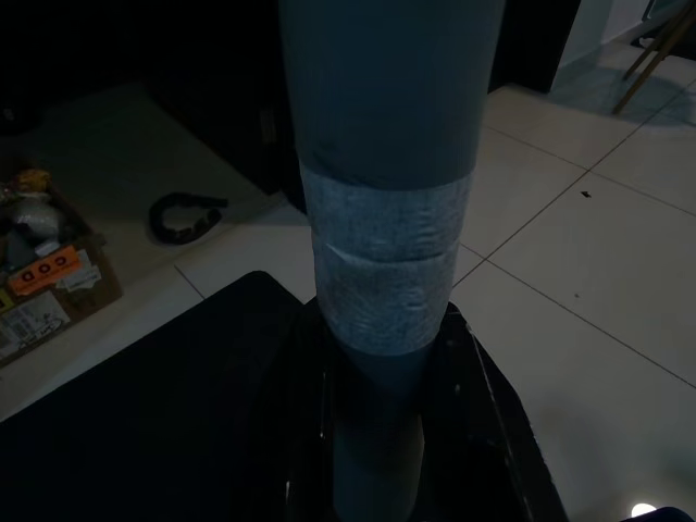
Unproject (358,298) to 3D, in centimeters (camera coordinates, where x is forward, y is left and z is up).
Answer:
(6.6, -0.2, -0.6)

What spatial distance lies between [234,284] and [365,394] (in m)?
1.000

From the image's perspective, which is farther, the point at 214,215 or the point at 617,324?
the point at 214,215

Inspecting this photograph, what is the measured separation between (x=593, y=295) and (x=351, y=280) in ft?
3.590

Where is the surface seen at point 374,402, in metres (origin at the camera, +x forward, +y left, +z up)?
(0.079, -0.005, -0.026)

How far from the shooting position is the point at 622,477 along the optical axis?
76.3 centimetres

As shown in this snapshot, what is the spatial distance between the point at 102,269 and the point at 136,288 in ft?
0.316

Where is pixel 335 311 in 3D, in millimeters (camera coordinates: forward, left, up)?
(70, 1, -8)

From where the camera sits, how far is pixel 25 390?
0.868m

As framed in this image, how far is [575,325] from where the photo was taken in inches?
37.10

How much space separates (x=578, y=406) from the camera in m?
0.833

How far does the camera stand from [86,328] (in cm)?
96.4

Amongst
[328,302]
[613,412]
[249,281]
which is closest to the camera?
[328,302]

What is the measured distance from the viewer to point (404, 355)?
2.83 inches

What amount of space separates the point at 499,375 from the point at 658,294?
115.1 centimetres

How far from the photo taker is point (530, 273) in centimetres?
104.4

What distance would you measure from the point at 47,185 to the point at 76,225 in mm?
141

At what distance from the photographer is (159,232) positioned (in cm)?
114.4

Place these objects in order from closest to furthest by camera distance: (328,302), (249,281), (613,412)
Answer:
(328,302)
(613,412)
(249,281)

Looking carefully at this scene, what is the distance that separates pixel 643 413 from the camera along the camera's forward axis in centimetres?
82.2

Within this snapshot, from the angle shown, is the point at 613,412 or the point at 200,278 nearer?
the point at 613,412

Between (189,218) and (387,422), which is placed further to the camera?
(189,218)

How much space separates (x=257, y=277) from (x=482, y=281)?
0.534 meters
